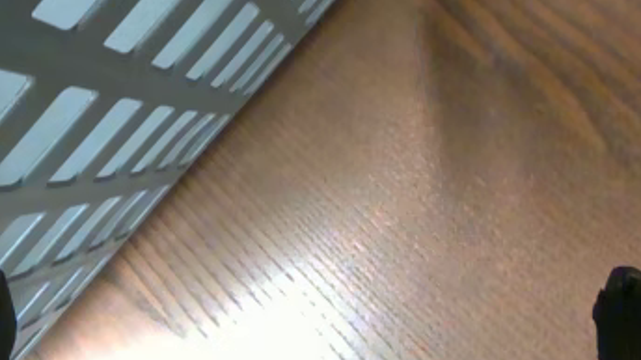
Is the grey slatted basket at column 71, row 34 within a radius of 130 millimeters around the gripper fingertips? Yes
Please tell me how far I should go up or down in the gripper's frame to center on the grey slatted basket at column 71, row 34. 36 millimeters up
